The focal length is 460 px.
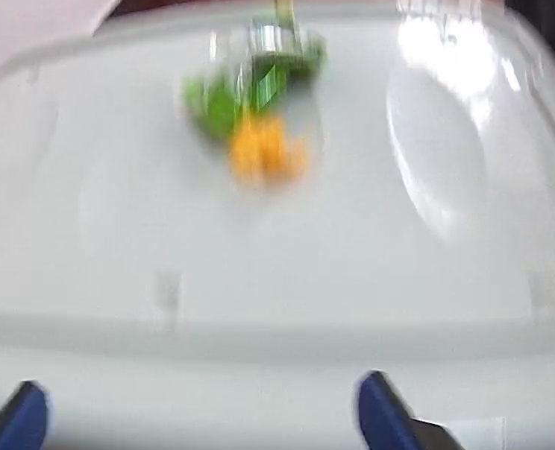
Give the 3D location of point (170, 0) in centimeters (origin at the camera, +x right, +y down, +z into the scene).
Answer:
(-32.9, -76.3, 137.2)

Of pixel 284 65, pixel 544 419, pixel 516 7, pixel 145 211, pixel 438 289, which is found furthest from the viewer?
pixel 516 7

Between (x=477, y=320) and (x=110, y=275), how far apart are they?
224mm

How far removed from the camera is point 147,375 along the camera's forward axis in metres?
0.232

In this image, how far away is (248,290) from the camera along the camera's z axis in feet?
0.855

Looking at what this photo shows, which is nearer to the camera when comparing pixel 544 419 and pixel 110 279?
pixel 544 419

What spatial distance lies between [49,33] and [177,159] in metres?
0.849

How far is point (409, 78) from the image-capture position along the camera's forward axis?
1.215 feet

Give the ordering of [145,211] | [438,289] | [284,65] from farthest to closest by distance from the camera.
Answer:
[284,65] → [145,211] → [438,289]

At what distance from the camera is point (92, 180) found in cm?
33.6

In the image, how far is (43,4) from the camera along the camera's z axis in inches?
34.92

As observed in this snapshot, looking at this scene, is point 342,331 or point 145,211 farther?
point 145,211

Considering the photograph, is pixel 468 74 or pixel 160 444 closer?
pixel 160 444

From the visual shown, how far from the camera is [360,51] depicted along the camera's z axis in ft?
1.314

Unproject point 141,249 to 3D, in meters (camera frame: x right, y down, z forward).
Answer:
(-0.088, 0.016, 0.287)

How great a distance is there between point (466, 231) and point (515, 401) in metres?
0.110

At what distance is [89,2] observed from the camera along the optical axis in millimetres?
1070

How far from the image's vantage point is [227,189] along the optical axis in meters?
0.312

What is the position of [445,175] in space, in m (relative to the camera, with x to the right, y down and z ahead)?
(0.117, -0.035, 0.301)

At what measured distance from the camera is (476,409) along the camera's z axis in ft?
0.665

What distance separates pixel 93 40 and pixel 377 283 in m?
0.423

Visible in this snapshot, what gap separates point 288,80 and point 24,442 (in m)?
0.338

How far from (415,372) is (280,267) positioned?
9.9 centimetres
